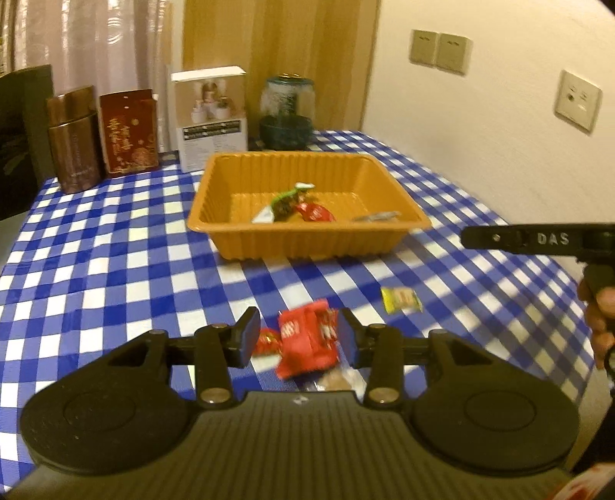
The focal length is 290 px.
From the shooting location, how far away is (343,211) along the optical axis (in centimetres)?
43.9

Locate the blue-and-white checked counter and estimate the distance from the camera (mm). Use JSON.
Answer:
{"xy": [115, 246], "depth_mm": 324}

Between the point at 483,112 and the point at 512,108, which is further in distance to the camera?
the point at 483,112

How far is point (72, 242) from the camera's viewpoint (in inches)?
12.53

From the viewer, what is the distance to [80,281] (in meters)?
0.27

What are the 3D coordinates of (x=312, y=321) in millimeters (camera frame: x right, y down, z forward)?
(10, 64, 229)

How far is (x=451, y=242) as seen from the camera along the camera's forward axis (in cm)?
39.8

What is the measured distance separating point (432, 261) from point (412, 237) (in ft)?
0.17

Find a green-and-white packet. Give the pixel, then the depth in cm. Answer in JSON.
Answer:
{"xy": [286, 200], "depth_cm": 39.4}

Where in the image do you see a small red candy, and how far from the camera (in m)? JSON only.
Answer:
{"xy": [267, 342], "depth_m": 0.231}

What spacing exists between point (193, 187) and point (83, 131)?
250 millimetres

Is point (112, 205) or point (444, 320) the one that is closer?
point (444, 320)

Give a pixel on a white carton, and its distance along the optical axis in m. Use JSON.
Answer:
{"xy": [211, 119], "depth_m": 0.472}

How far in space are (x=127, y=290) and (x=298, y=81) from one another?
0.50m

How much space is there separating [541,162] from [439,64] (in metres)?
0.31

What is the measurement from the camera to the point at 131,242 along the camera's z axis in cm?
33.6

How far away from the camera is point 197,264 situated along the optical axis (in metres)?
0.32

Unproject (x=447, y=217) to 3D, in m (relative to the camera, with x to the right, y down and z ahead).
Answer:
(0.259, -0.046, 0.459)

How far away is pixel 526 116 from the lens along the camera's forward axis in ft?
1.22

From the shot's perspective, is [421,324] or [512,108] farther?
[512,108]

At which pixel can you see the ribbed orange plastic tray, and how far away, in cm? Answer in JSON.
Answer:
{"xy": [307, 235], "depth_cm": 31.2}

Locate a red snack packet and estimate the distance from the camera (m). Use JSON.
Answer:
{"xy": [305, 339], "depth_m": 0.216}

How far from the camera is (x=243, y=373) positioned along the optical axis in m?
0.22
